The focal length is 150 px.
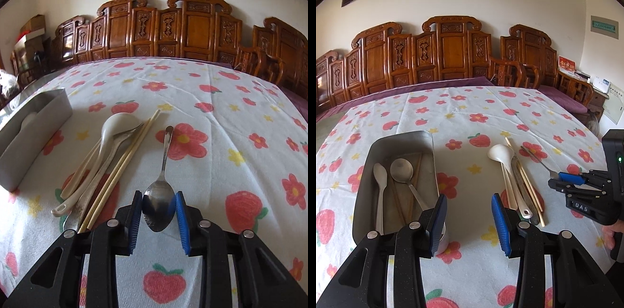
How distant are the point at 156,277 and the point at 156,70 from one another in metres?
0.467

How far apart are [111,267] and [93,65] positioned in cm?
73.3

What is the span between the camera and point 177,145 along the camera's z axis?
0.180 metres

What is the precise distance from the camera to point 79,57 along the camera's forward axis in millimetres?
1183

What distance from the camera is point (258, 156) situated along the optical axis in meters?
0.164

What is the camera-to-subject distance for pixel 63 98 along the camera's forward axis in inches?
8.46

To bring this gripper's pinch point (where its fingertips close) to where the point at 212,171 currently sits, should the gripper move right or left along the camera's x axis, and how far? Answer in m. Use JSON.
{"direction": "right", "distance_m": 0.059}

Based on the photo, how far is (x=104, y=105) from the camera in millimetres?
258

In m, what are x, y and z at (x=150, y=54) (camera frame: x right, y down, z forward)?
(-0.032, -0.848, 1.032)

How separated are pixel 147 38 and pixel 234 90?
1.067m

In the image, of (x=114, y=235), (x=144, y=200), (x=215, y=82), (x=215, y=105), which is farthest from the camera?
(x=215, y=82)

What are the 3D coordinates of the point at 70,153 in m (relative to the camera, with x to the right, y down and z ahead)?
(-0.117, -0.002, 0.180)

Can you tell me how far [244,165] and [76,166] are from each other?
21.1 cm

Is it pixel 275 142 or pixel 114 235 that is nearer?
pixel 114 235

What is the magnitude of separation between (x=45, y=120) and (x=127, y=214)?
0.690 ft

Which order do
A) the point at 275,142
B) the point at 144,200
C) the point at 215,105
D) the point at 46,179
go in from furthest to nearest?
the point at 215,105 → the point at 275,142 → the point at 46,179 → the point at 144,200

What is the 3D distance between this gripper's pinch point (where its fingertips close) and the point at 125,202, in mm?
34

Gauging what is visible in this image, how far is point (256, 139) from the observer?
0.186 metres

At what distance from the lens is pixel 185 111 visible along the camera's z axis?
9.08 inches

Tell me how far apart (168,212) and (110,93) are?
281 millimetres

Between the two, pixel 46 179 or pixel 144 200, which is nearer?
pixel 144 200

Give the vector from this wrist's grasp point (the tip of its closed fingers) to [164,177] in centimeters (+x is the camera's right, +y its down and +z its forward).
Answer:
(0.6, -1.8, 2.1)

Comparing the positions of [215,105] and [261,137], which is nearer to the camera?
[261,137]

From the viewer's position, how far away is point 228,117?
22.2 cm

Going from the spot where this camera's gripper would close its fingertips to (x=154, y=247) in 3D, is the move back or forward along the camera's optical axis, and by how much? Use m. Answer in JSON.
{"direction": "back", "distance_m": 0.023}

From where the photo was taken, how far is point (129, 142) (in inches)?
7.24

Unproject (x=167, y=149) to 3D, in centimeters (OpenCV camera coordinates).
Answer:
(1.6, -0.5, 17.3)
